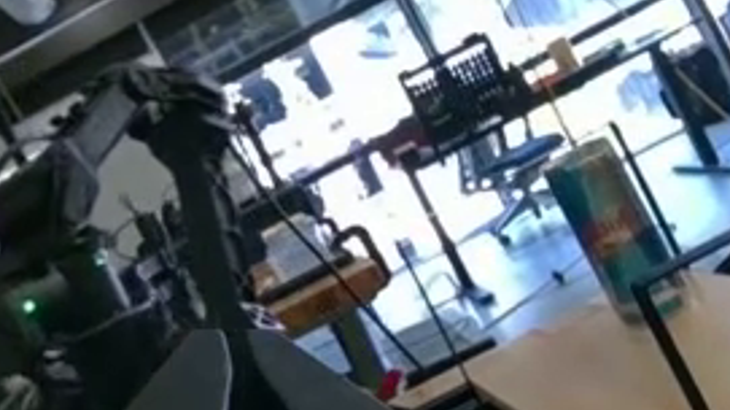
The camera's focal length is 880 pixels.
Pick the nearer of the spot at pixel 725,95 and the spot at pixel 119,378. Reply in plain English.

In the depth comparison of the spot at pixel 725,95 and the spot at pixel 119,378, the closer one is the spot at pixel 119,378.

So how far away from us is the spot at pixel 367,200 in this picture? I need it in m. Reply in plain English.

The depth of the spot at pixel 367,200 is 4.18 meters.

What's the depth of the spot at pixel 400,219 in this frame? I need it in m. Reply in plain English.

The spot at pixel 400,219 lies at roughly 4.18 meters from the camera.

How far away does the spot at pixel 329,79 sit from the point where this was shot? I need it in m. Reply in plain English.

The distance from the camera to the spot at pixel 329,79 is 4.28 meters.

